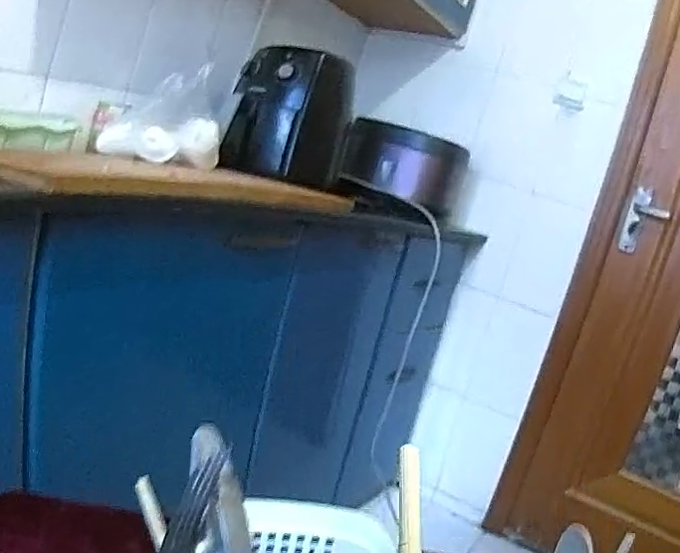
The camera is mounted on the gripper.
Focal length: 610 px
Input: How far from the surface at column 275, row 47 is the surface at column 9, row 273? Reply in plain English.
Output: approx 0.80 meters
Input: between the surface at column 385, row 417 and the surface at column 275, row 47 which is further from camera
Reply in plain English.
Output: The surface at column 385, row 417, it's more distant.
Input: Give me the range from the camera to the surface at column 9, row 273. Reply in plain English.
Output: The camera is 0.56 meters from the surface at column 9, row 273.
